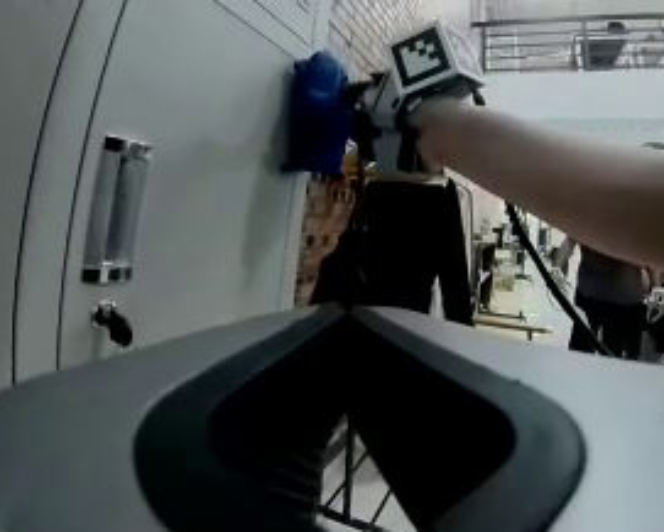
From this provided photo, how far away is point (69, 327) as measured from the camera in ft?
0.784

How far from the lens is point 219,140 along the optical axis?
1.056ft

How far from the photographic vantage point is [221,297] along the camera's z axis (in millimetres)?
372

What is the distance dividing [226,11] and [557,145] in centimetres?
33.0

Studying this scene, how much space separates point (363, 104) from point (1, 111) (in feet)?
1.078

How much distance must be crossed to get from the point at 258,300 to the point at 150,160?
0.207m

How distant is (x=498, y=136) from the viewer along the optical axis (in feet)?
0.974

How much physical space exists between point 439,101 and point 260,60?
0.195 metres

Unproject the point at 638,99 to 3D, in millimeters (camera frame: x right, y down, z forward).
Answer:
(4320, -1970, 3860)

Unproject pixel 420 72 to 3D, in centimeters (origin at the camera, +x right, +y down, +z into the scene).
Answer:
(8.6, -18.1, 31.3)

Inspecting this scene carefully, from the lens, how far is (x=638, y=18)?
3656mm

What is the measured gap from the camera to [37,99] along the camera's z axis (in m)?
0.178

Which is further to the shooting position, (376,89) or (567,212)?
(376,89)

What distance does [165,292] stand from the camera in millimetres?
308

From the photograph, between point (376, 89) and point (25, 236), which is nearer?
point (25, 236)

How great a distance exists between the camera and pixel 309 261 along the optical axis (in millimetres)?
1432

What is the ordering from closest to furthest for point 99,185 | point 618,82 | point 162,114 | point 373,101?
point 99,185 → point 162,114 → point 373,101 → point 618,82
